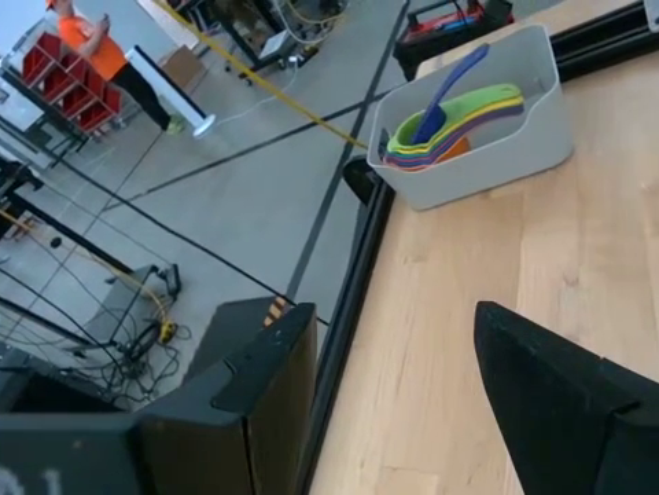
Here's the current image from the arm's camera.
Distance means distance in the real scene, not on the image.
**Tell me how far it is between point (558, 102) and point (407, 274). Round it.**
21 cm.

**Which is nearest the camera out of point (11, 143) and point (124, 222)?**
Point (124, 222).

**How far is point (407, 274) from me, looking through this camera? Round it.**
45 cm.

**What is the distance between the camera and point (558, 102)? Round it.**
37 cm.

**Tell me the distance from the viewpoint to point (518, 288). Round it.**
36 cm.

